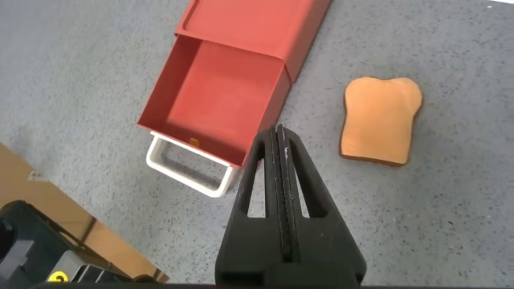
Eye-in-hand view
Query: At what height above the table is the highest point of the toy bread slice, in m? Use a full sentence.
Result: Measured up from the table, the highest point of the toy bread slice is at 0.025 m.
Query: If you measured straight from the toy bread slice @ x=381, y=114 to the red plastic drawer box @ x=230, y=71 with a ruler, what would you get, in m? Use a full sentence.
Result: The distance from the toy bread slice @ x=381, y=114 to the red plastic drawer box @ x=230, y=71 is 0.249 m.
